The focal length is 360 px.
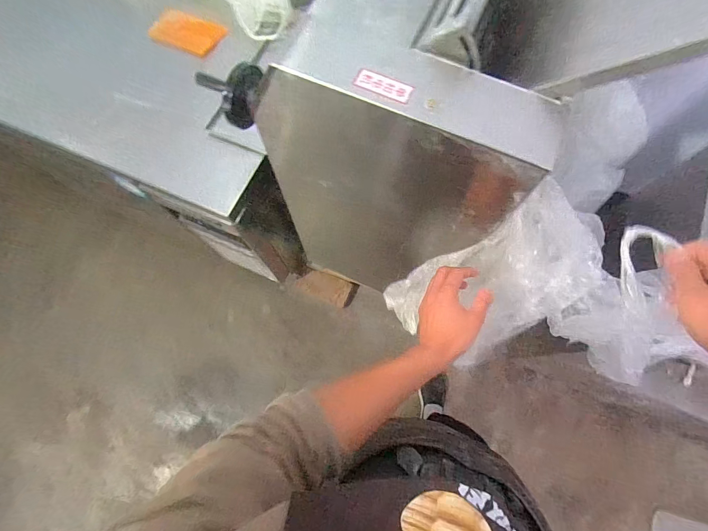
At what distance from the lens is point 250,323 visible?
5.047 feet

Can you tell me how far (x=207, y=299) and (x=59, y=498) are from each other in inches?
36.92

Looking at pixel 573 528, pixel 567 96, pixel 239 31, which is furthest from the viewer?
pixel 573 528

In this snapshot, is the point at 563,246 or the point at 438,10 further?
the point at 563,246

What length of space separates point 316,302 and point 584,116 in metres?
1.162

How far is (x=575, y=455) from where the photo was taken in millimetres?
1352

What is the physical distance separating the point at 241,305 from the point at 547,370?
126.9cm

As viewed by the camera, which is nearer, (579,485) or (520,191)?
(520,191)

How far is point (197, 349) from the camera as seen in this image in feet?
4.947

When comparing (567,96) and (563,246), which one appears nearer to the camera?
(567,96)

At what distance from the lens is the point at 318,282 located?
153.8cm

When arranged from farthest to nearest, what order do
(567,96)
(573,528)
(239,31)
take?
(573,528), (239,31), (567,96)

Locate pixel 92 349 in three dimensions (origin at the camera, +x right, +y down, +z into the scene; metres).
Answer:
(-1.067, 0.343, 1.505)

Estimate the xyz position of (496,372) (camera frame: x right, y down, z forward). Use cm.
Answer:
(55.9, 41.9, 140.3)

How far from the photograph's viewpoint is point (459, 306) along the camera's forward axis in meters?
0.503

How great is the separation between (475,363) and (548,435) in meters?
0.386

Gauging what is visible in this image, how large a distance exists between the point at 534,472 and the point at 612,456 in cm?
30.2

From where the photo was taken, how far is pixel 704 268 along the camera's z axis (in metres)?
0.349

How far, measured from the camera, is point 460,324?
0.502 metres

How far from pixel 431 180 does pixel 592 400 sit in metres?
1.273

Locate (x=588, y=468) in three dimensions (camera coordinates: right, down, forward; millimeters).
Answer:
(881, 765, 1338)

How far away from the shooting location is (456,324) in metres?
0.502

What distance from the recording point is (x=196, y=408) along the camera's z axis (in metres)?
1.464
